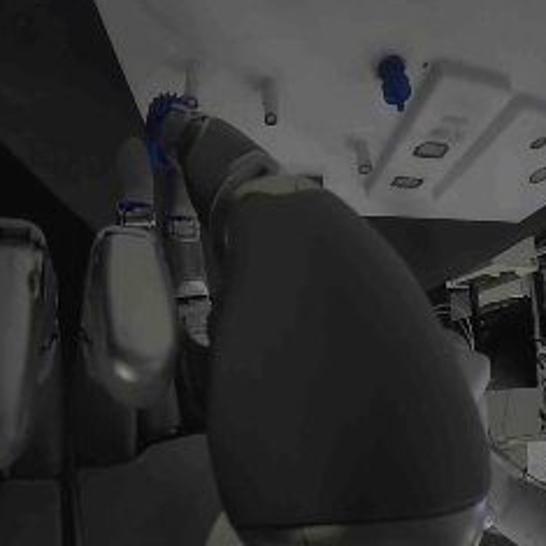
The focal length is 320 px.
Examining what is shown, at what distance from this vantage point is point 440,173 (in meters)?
0.218

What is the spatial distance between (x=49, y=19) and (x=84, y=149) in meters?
0.094

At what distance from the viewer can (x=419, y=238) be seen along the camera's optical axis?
0.351m

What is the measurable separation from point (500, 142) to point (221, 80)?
0.598 ft

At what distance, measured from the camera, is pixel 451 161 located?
20.2 cm

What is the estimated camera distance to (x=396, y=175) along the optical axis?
8.50 inches

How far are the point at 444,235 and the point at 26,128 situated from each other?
1.377 ft

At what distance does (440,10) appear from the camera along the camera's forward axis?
0.354ft

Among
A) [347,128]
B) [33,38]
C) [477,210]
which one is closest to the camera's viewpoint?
[33,38]

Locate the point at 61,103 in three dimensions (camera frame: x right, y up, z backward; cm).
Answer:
(-12.0, 7.8, -14.2)

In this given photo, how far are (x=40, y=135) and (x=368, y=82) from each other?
0.206 meters

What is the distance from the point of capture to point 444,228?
331mm

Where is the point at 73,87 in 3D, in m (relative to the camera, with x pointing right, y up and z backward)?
(-0.107, 0.081, -0.135)

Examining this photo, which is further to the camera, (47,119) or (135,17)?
(47,119)

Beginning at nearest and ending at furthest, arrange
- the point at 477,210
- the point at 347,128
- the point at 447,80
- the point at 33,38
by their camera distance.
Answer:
the point at 33,38 → the point at 447,80 → the point at 347,128 → the point at 477,210

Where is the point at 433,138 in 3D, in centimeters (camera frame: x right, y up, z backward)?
(10.2, 6.5, -17.6)

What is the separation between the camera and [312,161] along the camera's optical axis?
212 mm

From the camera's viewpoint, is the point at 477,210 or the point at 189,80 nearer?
the point at 189,80

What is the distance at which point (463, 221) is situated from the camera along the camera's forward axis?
0.311m

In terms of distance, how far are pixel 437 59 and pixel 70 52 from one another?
0.182 meters

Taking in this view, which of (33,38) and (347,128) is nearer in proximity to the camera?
(33,38)

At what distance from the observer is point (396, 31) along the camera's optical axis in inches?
4.73

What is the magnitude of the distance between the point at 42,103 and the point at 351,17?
6.74 inches
